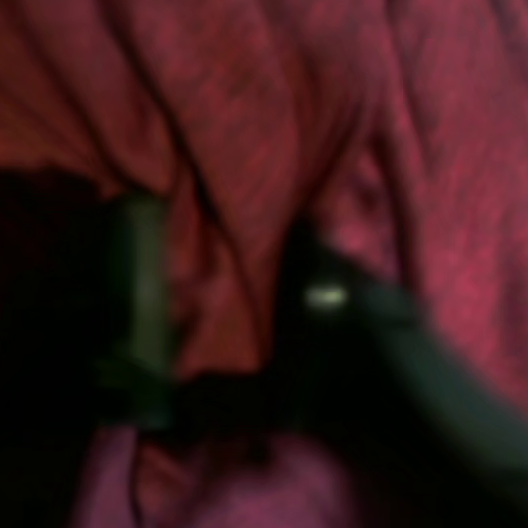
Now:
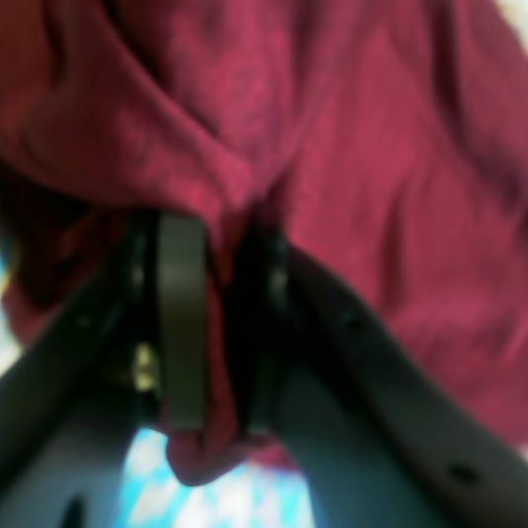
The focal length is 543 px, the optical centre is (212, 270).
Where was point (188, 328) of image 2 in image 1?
moved
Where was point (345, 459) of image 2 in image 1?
on the gripper
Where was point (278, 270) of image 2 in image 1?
on the gripper
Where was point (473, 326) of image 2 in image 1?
out of view
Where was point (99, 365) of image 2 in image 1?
on the gripper
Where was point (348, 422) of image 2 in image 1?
on the gripper
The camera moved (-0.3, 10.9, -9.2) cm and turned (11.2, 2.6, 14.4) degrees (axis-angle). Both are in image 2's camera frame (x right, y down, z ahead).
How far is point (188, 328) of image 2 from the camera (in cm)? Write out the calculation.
Match in image 1: it moved, so can't triangulate
Depth ≈ 9.8 cm
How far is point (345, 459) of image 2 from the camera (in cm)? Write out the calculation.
Match in image 1: it moves with the camera, so can't triangulate
Depth ≈ 7.3 cm
